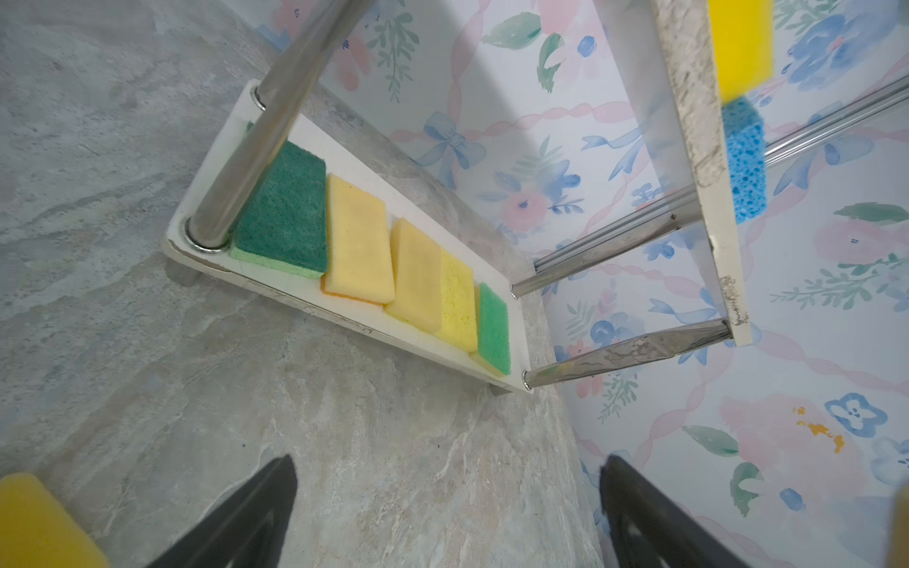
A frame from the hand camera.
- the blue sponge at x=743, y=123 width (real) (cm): 1.8
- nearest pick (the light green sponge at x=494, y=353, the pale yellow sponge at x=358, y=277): pale yellow sponge
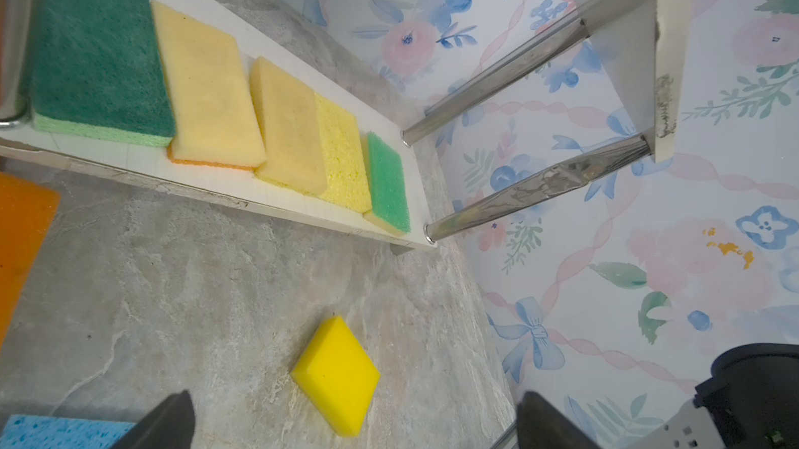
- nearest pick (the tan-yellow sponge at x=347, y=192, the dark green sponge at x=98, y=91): dark green sponge
